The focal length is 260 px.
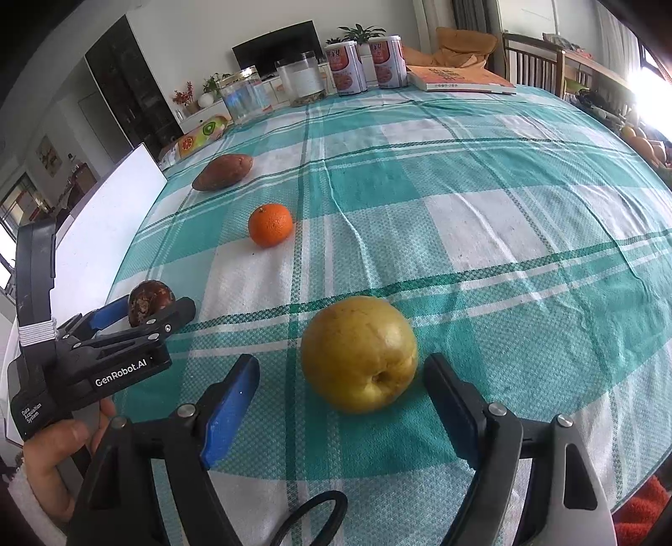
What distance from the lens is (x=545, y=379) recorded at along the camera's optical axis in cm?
9.4

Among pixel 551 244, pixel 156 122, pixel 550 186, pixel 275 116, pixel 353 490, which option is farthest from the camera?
pixel 156 122

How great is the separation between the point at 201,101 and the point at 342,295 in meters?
3.172

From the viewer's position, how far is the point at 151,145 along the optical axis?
223.5cm

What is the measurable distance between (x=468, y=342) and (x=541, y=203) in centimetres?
14.6

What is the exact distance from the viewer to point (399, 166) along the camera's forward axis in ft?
0.712

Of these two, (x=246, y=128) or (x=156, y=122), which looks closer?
(x=246, y=128)

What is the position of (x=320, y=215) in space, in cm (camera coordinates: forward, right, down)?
(19.7, -1.5, -5.8)

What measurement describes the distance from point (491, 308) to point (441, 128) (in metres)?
0.241

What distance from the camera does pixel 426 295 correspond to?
138 millimetres

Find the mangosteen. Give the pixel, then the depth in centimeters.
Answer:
[148, 300], 16.2 centimeters

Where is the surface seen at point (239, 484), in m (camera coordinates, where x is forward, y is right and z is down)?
(0.098, -0.052, 0.101)

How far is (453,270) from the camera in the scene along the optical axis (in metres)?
0.142

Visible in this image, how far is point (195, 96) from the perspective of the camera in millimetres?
1971

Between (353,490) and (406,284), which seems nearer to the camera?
(353,490)

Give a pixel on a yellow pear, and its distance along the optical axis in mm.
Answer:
(359,354), 85 mm

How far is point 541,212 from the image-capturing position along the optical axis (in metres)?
0.152

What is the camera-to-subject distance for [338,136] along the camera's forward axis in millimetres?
285

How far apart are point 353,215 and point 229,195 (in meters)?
0.161
